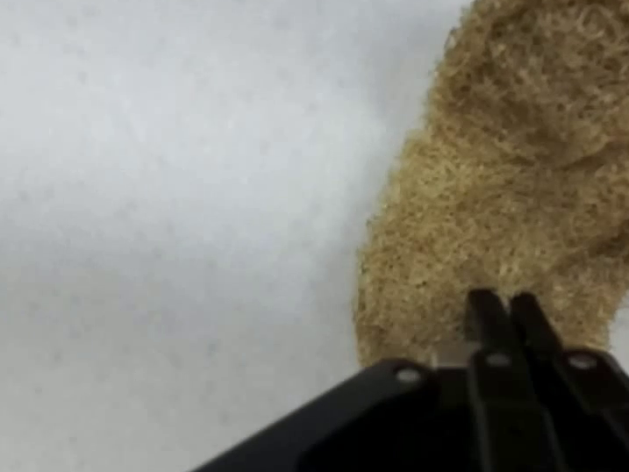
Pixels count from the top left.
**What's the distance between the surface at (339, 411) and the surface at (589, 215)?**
About 8.8 cm

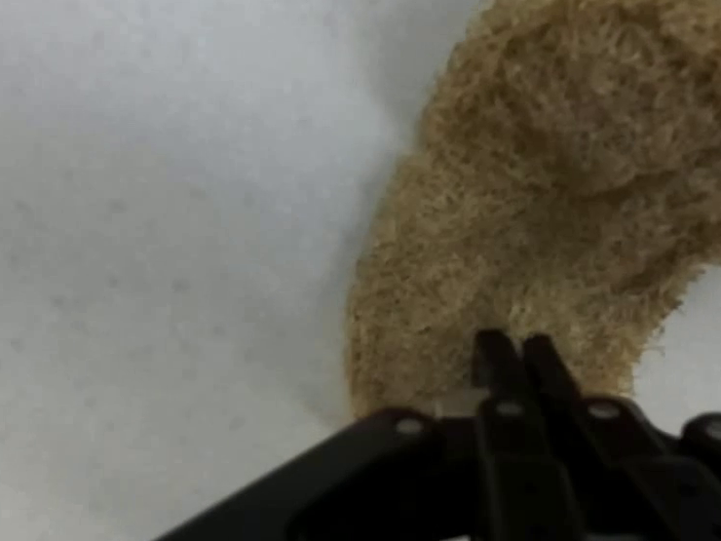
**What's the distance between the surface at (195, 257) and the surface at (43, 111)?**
About 4.8 cm

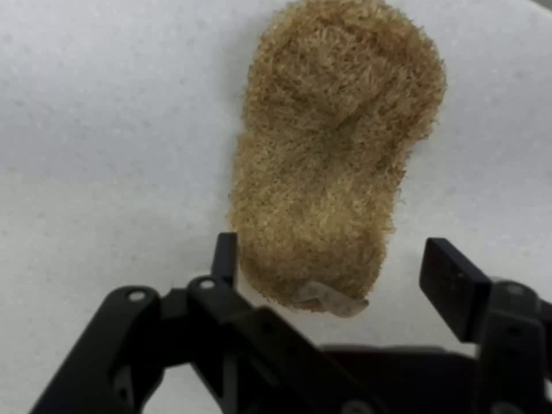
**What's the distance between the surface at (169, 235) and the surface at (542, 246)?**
About 17.5 cm

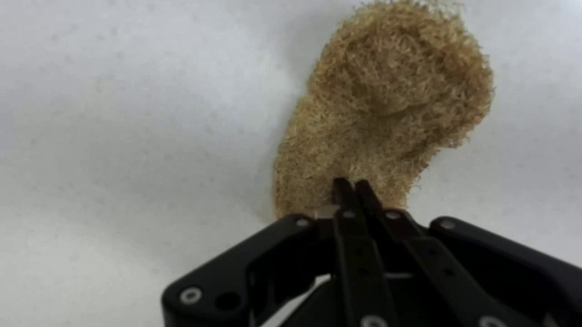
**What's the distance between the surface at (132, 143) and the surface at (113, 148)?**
About 1.1 cm

